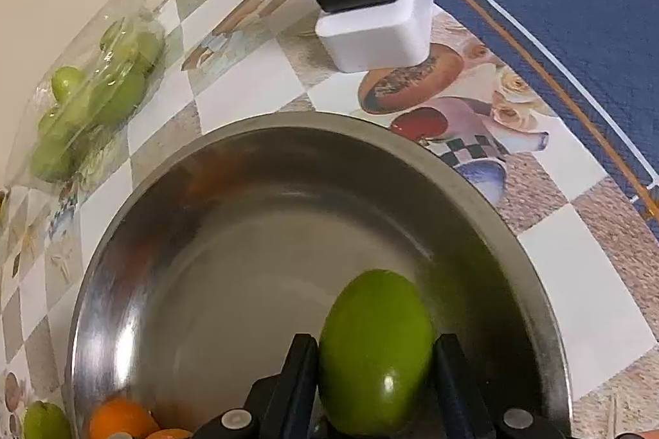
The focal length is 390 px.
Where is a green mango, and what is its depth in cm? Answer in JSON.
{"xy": [377, 353], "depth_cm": 10.8}
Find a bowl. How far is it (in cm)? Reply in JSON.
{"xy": [310, 130], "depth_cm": 14.5}
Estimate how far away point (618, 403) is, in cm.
10.8
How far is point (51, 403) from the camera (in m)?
0.214
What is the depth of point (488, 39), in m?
0.167
